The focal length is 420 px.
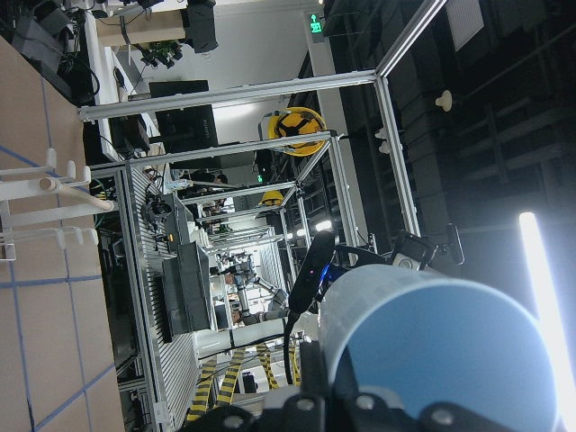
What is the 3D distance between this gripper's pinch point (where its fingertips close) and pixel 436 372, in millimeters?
62

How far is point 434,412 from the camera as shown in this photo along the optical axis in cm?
10.6

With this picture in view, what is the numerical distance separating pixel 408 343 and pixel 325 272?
0.200 m

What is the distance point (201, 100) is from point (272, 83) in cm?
21.7

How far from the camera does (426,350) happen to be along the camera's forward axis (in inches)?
7.60

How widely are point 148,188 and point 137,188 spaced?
0.195 m

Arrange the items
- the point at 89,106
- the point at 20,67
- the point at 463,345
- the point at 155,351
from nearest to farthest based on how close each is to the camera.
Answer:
the point at 463,345 < the point at 20,67 < the point at 89,106 < the point at 155,351

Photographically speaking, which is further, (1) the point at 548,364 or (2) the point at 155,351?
(2) the point at 155,351

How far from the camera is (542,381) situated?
15.2cm

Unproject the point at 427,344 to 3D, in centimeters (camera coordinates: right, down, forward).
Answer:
(6.3, 5.8, 19.2)

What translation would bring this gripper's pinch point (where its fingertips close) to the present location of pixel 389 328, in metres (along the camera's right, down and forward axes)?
(0.034, -0.005, 0.038)

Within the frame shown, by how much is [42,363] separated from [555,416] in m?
0.824

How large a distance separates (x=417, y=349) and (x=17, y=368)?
0.703 metres

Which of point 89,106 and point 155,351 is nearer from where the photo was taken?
point 89,106

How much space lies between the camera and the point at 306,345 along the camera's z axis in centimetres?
15.4

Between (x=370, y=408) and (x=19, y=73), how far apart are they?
100.0 cm

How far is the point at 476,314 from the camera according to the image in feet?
0.567

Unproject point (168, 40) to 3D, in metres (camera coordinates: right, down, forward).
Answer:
(-0.616, -0.894, 2.110)

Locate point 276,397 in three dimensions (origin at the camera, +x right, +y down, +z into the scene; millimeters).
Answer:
(-4, 53, 122)

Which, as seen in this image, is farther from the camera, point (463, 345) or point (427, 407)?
point (463, 345)

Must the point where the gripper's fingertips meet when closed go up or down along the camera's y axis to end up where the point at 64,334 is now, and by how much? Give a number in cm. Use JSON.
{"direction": "down", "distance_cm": 18.1}

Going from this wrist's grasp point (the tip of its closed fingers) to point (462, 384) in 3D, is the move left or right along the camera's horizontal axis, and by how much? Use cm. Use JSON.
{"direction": "right", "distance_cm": 6.1}

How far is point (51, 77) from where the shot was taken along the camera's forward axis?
3.348 ft

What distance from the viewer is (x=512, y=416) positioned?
6.20 inches

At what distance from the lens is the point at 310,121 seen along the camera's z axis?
1.977m

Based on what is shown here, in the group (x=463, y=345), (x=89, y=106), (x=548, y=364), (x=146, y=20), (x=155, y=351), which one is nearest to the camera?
(x=548, y=364)

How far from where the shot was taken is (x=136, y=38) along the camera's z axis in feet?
6.444
